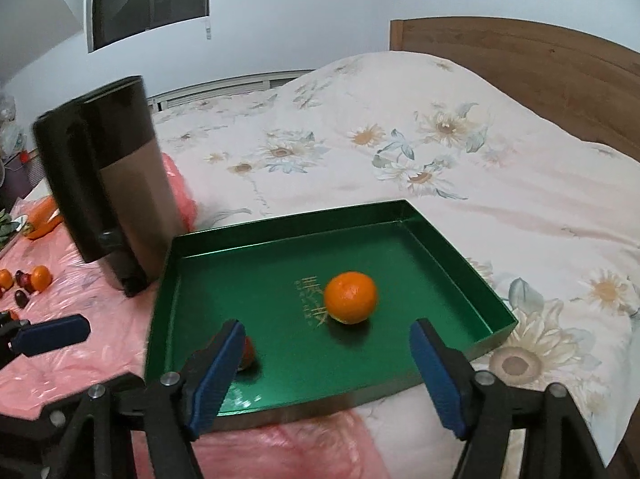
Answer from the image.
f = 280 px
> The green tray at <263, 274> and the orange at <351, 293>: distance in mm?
~110 millimetres
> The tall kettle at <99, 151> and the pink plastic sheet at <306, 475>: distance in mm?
~316 millimetres
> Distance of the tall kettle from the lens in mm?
~183 millimetres
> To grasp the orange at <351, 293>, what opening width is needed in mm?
~44 millimetres
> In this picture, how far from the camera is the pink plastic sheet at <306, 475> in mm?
~131 millimetres
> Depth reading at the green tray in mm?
~287 millimetres
